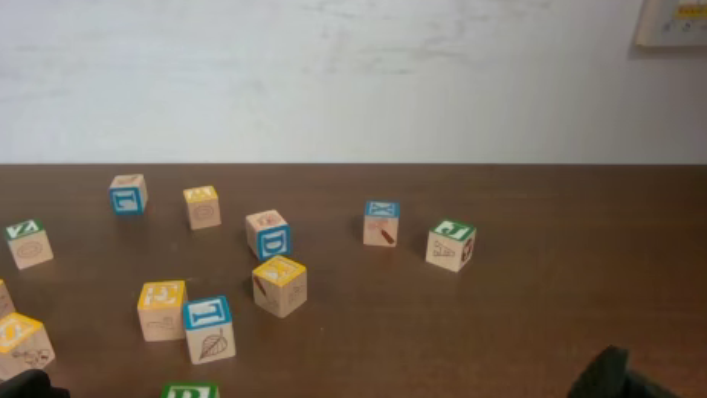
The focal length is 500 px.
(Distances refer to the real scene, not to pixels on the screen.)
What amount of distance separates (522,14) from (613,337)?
0.360 meters

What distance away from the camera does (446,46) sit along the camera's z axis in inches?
22.78

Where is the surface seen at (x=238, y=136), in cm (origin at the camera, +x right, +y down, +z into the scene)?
(-14.4, -7.8, 61.4)

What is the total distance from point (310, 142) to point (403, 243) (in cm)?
21.4

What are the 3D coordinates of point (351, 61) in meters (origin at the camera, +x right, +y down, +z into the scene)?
(-0.003, -0.158, 0.580)

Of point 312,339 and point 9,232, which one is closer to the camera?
point 312,339

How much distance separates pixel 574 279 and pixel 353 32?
342 millimetres

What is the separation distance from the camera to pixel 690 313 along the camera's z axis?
15.63 inches

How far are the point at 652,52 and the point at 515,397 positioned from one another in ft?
1.519

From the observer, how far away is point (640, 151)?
25.71 inches

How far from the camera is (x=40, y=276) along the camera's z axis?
1.309 ft

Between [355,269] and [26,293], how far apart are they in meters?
0.276

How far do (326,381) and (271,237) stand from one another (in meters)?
0.151

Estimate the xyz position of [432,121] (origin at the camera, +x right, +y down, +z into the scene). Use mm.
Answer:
(94, -94, 619)

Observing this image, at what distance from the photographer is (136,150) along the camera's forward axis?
0.613 m

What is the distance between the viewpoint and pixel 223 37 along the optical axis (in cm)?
55.8

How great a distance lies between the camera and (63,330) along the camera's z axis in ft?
1.126

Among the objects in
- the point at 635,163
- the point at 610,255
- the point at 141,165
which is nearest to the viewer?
the point at 610,255

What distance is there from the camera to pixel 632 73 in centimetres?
60.5

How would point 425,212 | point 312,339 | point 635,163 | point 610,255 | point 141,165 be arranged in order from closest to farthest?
point 312,339, point 610,255, point 425,212, point 141,165, point 635,163

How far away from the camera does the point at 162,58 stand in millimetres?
564

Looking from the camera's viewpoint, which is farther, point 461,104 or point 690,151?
point 690,151

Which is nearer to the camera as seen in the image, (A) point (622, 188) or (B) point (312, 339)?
(B) point (312, 339)
